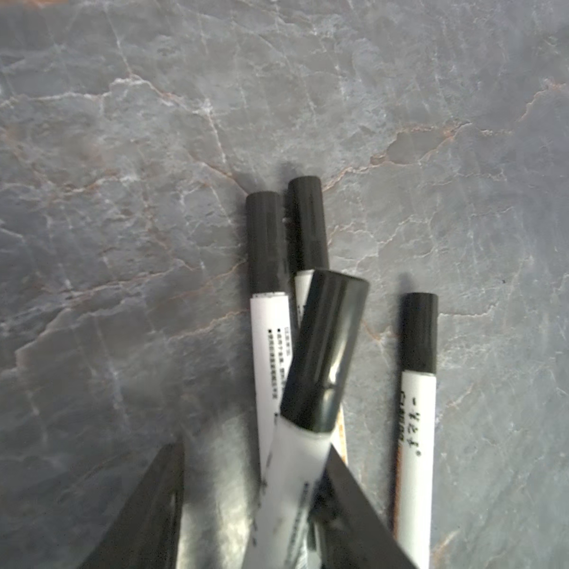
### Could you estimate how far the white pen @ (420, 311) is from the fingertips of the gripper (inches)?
4.1 inches

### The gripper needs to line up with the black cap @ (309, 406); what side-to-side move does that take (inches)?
right by 0.6 inches

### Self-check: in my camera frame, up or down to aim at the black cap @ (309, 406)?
up

